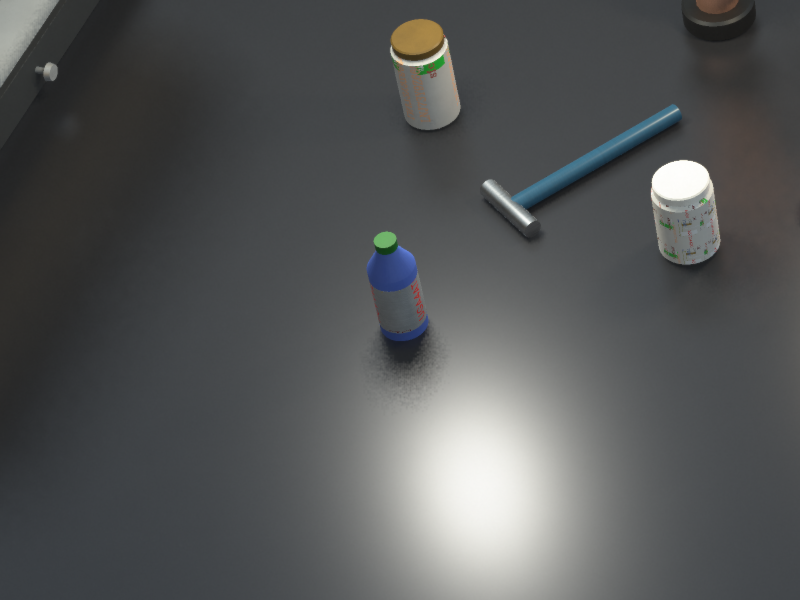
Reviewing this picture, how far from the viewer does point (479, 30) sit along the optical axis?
16.479 feet

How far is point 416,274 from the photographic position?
4.55 meters

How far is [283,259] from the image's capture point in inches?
187.18

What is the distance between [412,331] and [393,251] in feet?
0.44

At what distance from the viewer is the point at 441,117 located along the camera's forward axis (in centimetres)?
486.9

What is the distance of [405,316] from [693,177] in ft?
1.38

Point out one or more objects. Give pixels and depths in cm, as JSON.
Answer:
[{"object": "jar", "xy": [424, 74], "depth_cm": 480.8}]

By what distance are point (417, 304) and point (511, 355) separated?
142 mm

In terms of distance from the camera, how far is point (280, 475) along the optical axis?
4.47 m

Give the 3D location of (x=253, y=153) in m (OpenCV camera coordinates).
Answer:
(-0.208, -0.208, 4.916)

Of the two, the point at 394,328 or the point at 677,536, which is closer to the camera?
the point at 677,536

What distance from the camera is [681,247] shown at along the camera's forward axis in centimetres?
459.2

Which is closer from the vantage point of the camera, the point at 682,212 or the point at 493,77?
the point at 682,212

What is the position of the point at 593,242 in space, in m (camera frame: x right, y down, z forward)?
(0.261, -0.078, 4.680)

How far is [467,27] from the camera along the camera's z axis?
5032mm

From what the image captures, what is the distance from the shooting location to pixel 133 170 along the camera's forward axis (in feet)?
16.18

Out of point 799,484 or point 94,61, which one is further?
point 94,61

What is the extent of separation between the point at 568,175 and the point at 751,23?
0.39m
